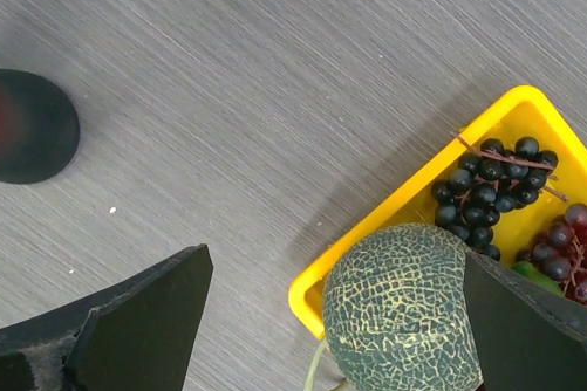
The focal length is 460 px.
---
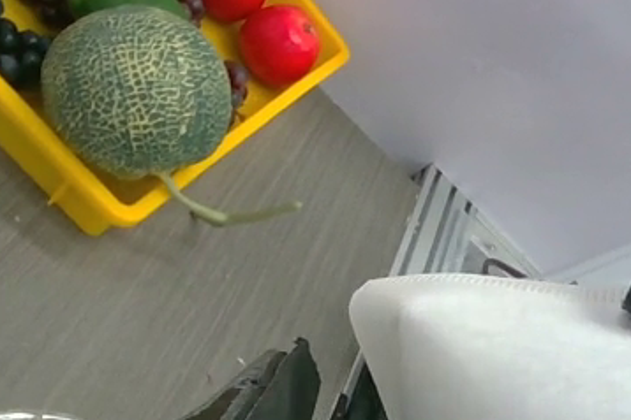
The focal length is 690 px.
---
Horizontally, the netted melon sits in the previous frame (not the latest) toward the right.
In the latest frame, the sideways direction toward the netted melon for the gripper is left.
